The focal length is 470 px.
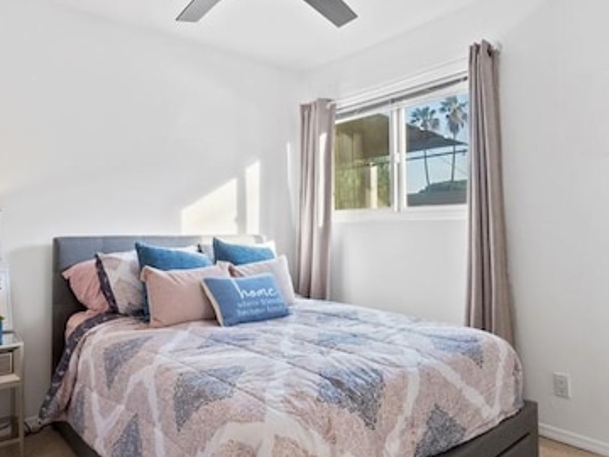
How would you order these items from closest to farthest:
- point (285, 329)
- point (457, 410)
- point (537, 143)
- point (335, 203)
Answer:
point (457, 410), point (285, 329), point (537, 143), point (335, 203)

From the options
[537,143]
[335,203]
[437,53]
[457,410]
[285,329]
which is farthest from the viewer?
[335,203]

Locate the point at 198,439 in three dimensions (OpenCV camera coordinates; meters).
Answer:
(-0.31, 0.61, 1.34)

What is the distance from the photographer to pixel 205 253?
10.5 ft

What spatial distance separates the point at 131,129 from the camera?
332 centimetres

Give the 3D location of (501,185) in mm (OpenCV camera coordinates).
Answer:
(1206, -260, 2864)

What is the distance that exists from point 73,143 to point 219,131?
112cm

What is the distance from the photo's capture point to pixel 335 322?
2410 millimetres

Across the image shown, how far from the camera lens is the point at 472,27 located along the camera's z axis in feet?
10.1

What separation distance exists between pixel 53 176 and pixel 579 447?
3468mm

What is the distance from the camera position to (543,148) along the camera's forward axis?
271 centimetres

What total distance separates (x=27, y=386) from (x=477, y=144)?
10.2 feet

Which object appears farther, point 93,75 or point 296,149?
point 296,149

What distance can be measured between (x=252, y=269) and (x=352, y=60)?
2.05 metres

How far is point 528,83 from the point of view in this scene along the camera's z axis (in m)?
2.78

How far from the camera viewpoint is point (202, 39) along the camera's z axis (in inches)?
142

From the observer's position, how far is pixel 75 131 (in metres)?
3.07

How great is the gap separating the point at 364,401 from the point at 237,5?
8.64 ft

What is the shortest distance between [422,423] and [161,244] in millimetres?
2293

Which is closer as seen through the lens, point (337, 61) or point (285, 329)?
point (285, 329)

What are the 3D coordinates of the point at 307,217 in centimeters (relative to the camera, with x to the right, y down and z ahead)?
(2, -9, 400)

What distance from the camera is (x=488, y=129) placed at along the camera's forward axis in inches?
112

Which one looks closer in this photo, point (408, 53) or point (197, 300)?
point (197, 300)
